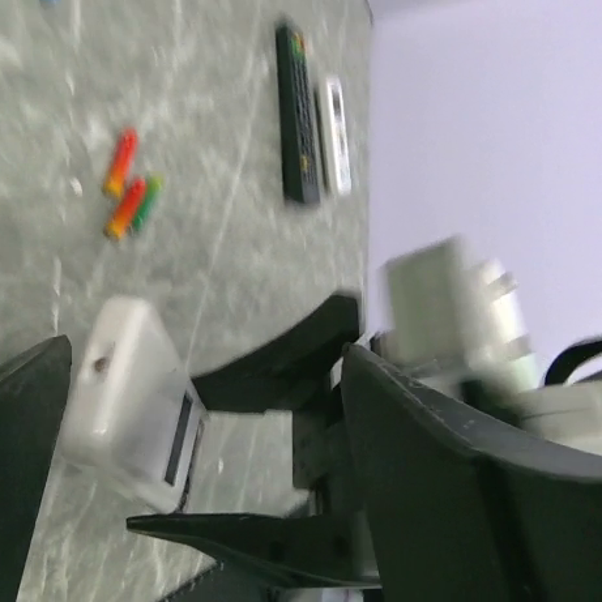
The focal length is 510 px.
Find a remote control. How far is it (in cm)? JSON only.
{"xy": [299, 167], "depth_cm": 49.7}
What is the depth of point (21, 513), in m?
0.114
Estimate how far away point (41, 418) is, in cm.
12.4
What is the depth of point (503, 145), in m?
0.742
